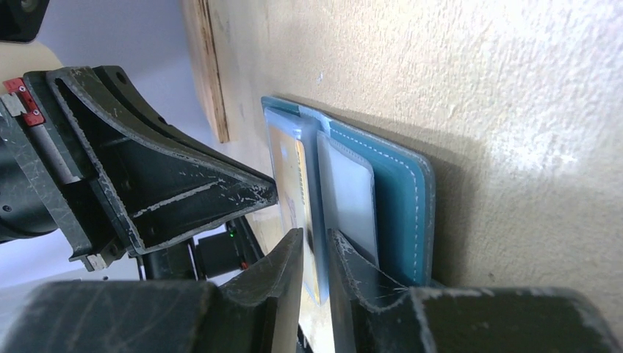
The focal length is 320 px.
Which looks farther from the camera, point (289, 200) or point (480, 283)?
point (289, 200)

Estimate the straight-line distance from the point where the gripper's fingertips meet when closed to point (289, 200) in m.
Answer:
0.036

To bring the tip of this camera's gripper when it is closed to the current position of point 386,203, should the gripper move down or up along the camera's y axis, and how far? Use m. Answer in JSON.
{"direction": "up", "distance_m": 0.019}

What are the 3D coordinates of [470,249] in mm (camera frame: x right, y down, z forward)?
(40, 18, 83)

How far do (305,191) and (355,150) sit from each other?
0.145 feet

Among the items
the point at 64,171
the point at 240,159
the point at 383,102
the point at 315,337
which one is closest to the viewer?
the point at 383,102

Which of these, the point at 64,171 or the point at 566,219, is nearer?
the point at 566,219

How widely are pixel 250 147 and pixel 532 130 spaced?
27.8cm

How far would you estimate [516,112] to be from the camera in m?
0.063

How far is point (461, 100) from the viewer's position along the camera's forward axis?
75 millimetres

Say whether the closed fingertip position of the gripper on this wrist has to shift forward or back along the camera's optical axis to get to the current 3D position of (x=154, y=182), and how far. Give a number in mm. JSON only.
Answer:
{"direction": "forward", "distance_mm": 27}

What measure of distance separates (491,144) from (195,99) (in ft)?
2.202

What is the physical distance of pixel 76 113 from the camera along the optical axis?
15.0 centimetres

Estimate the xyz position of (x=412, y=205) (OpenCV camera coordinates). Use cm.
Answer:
(2.6, 0.7, 8.8)

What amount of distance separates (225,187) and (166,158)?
0.115 feet

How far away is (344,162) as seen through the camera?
116 mm

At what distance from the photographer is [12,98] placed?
0.442ft

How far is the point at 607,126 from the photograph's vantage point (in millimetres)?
50

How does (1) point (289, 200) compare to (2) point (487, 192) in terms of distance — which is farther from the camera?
(1) point (289, 200)

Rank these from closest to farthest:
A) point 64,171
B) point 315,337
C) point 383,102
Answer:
point 383,102, point 64,171, point 315,337

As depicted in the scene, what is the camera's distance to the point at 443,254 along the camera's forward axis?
9.3cm

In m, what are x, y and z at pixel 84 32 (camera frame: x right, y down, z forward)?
(-0.397, -0.252, 0.535)

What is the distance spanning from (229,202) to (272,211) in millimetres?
110

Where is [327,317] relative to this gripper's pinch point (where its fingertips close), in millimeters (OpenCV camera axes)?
(8, 65, 65)

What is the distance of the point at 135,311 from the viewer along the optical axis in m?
0.031

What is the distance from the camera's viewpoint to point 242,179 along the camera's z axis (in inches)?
7.25
